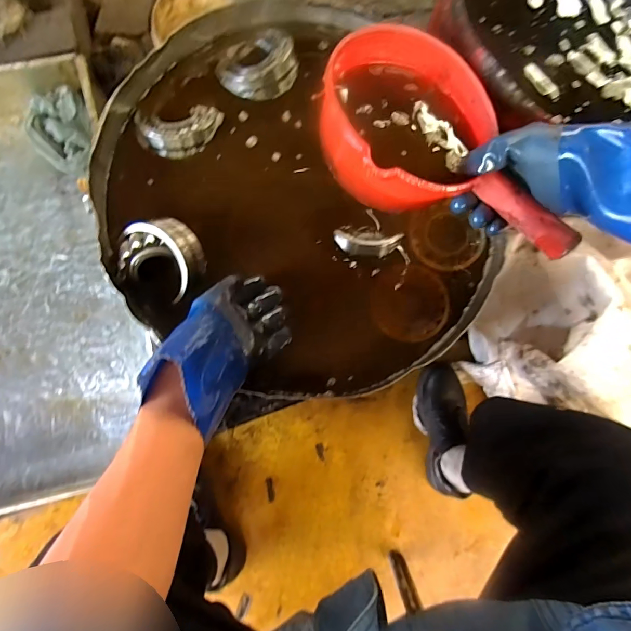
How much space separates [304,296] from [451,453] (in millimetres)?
468

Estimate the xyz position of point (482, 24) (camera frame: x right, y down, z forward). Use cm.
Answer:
(29.7, -51.9, 69.3)

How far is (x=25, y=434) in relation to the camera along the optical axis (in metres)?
0.717

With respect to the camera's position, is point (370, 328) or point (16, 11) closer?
point (370, 328)

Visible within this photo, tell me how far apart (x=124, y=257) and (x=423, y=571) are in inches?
33.77

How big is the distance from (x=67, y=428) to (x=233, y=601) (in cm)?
48.6

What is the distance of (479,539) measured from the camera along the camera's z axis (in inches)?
34.28

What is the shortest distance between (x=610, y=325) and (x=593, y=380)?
0.086 m

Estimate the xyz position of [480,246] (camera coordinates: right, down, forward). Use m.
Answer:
(0.248, -0.104, 0.587)

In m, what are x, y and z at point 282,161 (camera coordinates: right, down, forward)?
(-0.049, -0.228, 0.577)

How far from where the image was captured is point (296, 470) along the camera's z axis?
85.3 cm

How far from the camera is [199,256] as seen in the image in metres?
0.533

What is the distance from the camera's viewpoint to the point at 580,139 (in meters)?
0.339

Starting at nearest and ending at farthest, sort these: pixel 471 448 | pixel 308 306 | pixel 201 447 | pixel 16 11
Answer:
pixel 201 447
pixel 308 306
pixel 471 448
pixel 16 11

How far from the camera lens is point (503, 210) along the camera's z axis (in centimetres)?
40.0

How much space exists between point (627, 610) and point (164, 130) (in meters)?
0.682

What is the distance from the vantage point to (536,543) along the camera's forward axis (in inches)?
17.36

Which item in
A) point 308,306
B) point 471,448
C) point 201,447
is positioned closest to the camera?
point 201,447

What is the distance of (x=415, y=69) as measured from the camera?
1.320ft

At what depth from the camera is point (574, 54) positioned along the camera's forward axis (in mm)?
715

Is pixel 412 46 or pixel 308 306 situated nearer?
pixel 412 46

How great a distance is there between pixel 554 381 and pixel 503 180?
402mm
